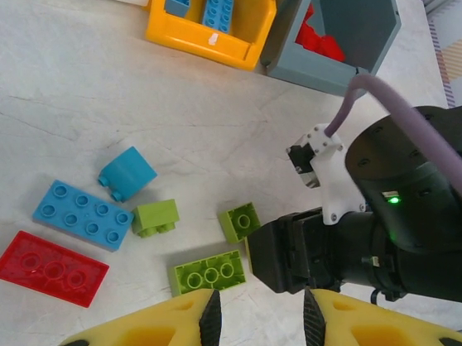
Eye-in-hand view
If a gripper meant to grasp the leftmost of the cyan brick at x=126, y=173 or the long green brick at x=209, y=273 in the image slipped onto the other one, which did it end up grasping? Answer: the long green brick
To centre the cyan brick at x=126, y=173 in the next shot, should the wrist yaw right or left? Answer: left
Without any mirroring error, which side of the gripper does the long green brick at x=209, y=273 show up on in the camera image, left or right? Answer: left
